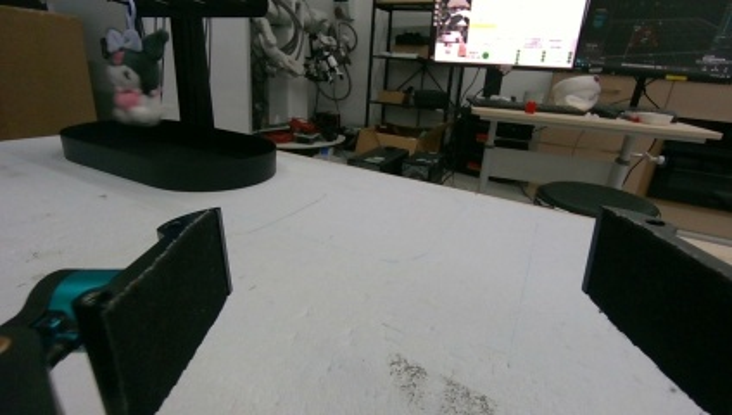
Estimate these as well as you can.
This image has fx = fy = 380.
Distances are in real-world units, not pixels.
Prompt: What's the spatial distance between pixel (118, 191) and pixel (290, 123)?
Response: About 274 centimetres.

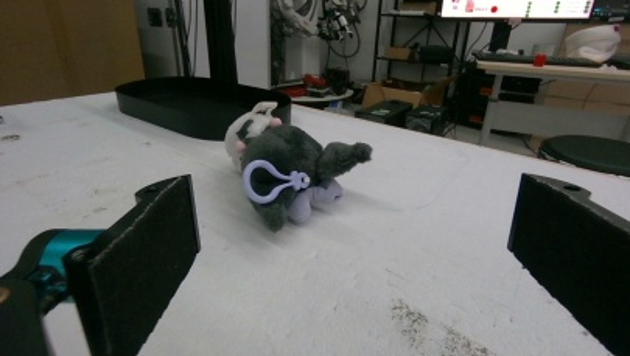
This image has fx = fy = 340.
Prompt: What's the spatial distance between pixel (353, 56) and pixel (103, 227)?
Response: About 338 centimetres.

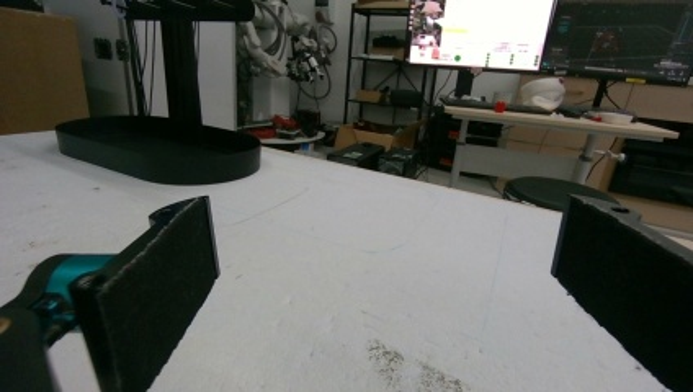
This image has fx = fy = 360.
Prompt: What's the spatial distance between pixel (641, 209) and pixel (469, 131)?
Response: About 115 centimetres.

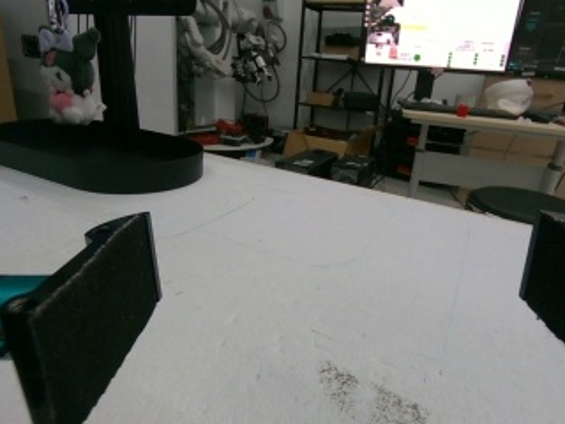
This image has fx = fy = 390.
Prompt: What's the spatial distance between pixel (177, 92) and pixel (366, 407)?
Response: About 304 centimetres.

